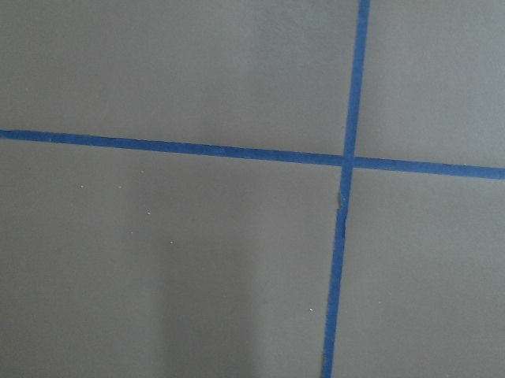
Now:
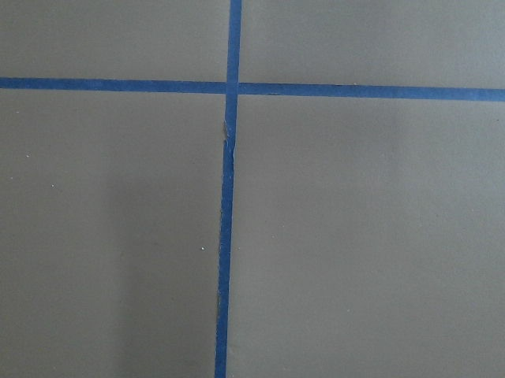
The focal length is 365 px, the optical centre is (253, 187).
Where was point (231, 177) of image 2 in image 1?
[342, 244]
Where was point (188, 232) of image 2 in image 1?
[297, 294]
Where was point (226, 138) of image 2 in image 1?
[339, 207]
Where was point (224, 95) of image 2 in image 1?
[340, 167]
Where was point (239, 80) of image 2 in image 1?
[355, 155]
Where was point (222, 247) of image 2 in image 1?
[329, 310]
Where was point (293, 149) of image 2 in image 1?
[402, 221]
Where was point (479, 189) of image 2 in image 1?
out of view
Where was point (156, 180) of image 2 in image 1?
[270, 243]
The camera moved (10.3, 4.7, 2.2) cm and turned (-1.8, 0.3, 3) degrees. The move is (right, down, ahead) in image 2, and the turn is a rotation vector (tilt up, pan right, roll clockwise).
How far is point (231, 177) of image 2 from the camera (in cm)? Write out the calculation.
Same point in image 1: (342, 244)
Lens distortion: small
Corrected for the turn = (342, 244) rotated by (1.8, -0.3, -3) degrees = (342, 228)
Disparity in x = 342 - 231 = 111 px
Pixels from centre = 342 - 253 = 89 px
Depth = (focal length * move right - pixels from centre * move ahead) / disparity = (365 * 10.3 - 89 * 2.2) / 111 = (3759.5 - 195.8) / 111 = 3563.7 / 111 = 32.1 cm
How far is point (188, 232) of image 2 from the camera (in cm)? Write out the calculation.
Same point in image 1: (297, 294)
Lens distortion: small
Corrected for the turn = (297, 294) rotated by (1.8, -0.3, -3) degrees = (300, 279)
Disparity in x = 300 - 188 = 112 px
Pixels from centre = 300 - 253 = 47 px
Depth = (focal length * move right - pixels from centre * move ahead) / disparity = (365 * 10.3 - 47 * 2.2) / 112 = (3759.5 - 103.4) / 112 = 3656.1 / 112 = 32.6 cm
